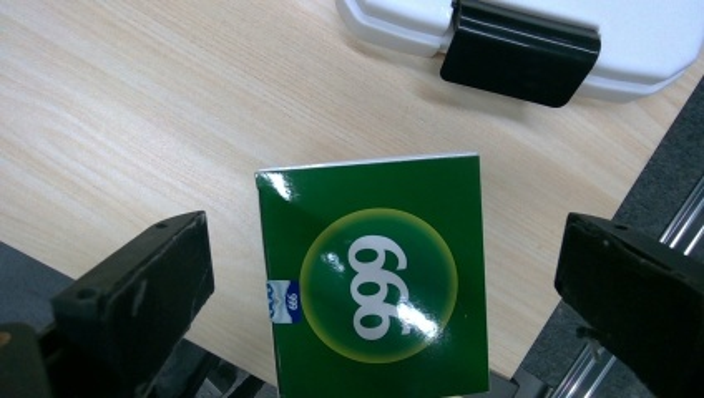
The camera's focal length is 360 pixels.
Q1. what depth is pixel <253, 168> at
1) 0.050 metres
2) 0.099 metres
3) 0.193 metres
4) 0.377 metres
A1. 3) 0.193 metres

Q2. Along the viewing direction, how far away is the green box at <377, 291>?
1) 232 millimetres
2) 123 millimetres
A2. 2) 123 millimetres

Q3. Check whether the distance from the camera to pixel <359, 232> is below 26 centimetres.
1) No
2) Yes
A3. 2) Yes

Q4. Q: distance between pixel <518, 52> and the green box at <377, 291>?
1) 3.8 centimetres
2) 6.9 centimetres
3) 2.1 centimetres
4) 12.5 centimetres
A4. 4) 12.5 centimetres

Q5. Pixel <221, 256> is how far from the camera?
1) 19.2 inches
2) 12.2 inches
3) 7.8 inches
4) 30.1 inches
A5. 3) 7.8 inches

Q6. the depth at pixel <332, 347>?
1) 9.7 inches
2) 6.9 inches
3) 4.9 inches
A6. 3) 4.9 inches

